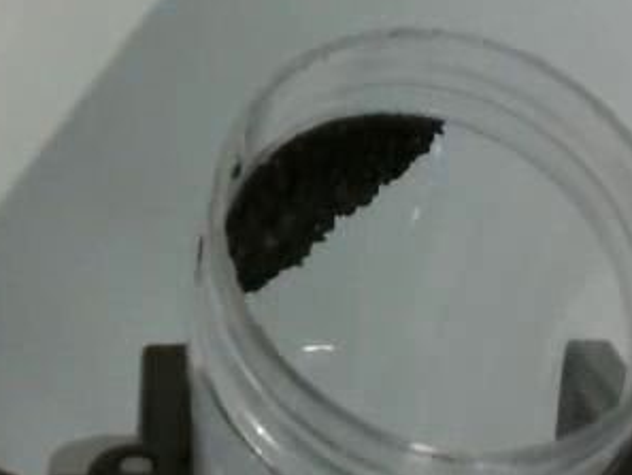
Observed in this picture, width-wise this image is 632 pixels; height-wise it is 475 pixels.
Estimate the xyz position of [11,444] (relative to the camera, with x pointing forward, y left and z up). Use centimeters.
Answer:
(117.3, 28.2, -19.2)

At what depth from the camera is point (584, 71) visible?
1072mm

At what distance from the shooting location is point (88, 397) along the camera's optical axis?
1.16 meters

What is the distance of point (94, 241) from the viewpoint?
3.716 feet

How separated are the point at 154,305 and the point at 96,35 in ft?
1.25

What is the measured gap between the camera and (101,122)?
43.91 inches

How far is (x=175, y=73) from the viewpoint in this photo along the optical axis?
3.603ft

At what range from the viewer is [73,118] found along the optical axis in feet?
3.67

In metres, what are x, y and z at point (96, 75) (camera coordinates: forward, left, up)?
(0.845, 0.145, 0.108)

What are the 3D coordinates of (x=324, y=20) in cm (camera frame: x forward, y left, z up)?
(107.3, -0.7, 18.0)

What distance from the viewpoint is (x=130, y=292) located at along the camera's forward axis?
1135mm

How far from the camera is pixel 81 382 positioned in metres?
1.15

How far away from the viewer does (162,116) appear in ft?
3.63
